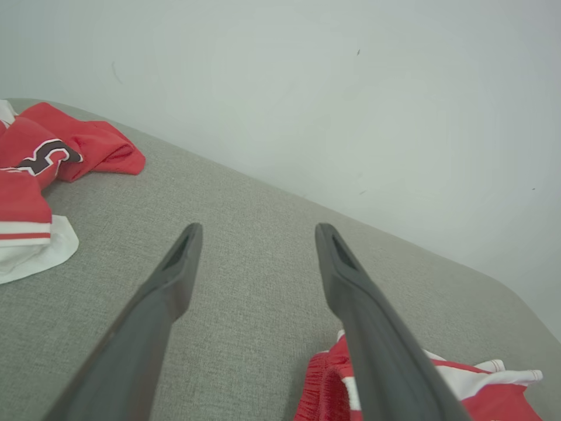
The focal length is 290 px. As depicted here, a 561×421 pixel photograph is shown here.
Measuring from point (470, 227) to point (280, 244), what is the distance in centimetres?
64.5

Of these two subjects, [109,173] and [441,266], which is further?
[441,266]

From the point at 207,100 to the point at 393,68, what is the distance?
35.6cm

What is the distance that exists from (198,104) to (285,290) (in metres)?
0.424

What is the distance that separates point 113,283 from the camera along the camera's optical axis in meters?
0.205

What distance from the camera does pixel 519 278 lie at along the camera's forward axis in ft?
2.882

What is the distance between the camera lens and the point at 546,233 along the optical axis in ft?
2.596

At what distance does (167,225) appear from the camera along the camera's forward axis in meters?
0.272

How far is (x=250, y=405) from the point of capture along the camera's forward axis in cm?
19.3

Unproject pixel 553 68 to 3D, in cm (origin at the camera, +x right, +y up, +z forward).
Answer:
(53.5, 27.9, 56.7)

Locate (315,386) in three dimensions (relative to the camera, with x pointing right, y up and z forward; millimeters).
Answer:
(24, -120, 199)

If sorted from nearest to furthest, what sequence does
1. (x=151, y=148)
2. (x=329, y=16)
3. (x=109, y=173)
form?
(x=109, y=173) < (x=151, y=148) < (x=329, y=16)

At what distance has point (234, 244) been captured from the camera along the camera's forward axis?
0.296 meters

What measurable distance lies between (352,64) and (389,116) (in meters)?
0.131

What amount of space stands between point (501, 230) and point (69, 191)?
931mm

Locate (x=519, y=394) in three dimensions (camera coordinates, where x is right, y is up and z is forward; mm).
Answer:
(259, -200, 321)

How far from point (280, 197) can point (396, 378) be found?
1.275ft

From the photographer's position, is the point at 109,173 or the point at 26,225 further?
the point at 109,173

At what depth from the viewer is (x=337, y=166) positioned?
641 mm

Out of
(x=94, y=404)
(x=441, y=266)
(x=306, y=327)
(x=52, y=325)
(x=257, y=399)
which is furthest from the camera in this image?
(x=441, y=266)

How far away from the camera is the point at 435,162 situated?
653 millimetres

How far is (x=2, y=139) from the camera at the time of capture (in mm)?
221

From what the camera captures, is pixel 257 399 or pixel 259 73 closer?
pixel 257 399
